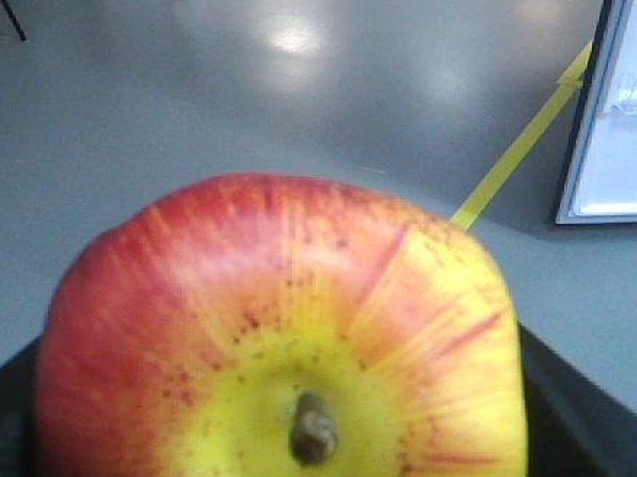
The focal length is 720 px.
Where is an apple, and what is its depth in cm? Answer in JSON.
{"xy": [278, 358], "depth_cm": 8.8}
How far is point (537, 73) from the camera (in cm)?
255.2
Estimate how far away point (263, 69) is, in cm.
263.7
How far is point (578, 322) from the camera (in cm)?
161.4
